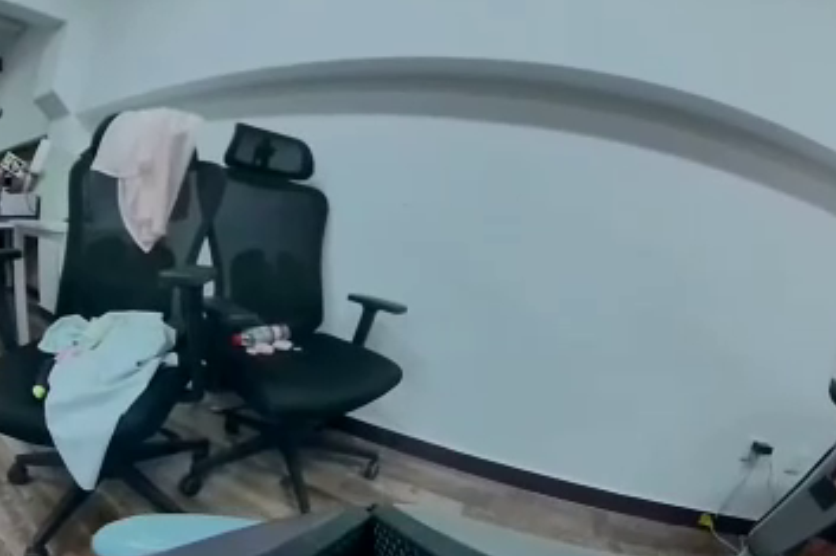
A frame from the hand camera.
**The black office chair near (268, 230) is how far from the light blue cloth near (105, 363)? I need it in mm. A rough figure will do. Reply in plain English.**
Measured point to point, the light blue cloth near (105, 363) and the black office chair near (268, 230) are 710 millimetres apart.

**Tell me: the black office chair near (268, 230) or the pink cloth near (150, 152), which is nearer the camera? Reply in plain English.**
Depth-wise, of the black office chair near (268, 230) and the pink cloth near (150, 152), the nearer is the pink cloth.

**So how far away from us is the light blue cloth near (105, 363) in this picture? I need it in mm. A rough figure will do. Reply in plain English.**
The depth of the light blue cloth near (105, 363) is 685 millimetres.

